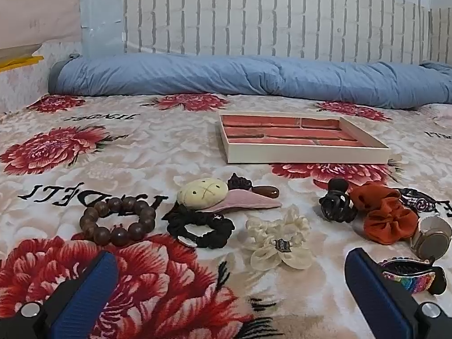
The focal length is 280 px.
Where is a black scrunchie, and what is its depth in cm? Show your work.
Position in the image: (179, 215)
Edge pixels: (164, 219), (230, 236)
Apparent size = √((230 - 164)² + (236 - 219)²) = 68 px
Physical size ≈ 7.6 cm
Distance from the camera = focal length · physical size / apparent size = 280 · 7.6 / 68 = 31.3 cm
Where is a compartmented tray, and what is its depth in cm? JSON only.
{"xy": [310, 129], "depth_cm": 67.9}
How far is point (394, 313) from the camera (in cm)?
6.7
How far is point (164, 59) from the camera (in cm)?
108.0
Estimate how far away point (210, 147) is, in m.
0.529
